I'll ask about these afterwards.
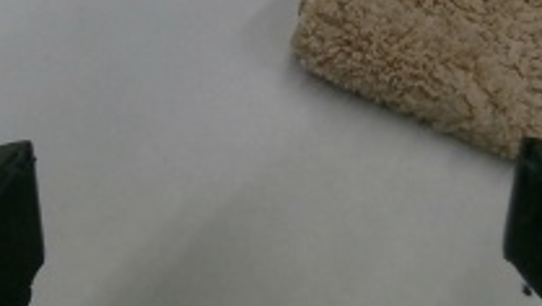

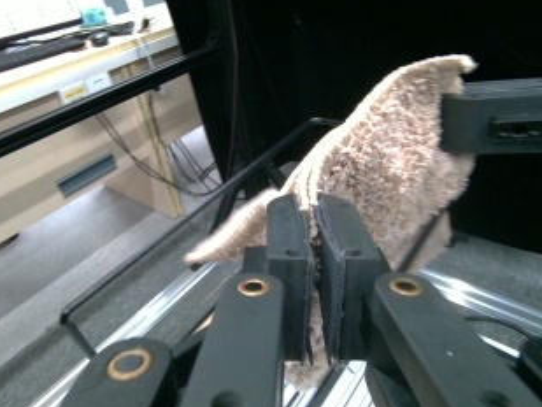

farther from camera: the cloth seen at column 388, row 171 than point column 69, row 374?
No.
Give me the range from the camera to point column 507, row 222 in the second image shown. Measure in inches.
45.7
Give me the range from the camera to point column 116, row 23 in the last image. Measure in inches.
59.1
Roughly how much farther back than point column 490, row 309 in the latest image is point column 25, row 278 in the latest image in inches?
12.2
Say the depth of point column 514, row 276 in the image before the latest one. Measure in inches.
6.1
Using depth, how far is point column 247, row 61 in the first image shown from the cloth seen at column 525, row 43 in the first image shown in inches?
3.4
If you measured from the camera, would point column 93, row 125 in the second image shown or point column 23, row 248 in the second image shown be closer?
point column 93, row 125 in the second image shown
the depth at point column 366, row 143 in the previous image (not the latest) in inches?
6.7
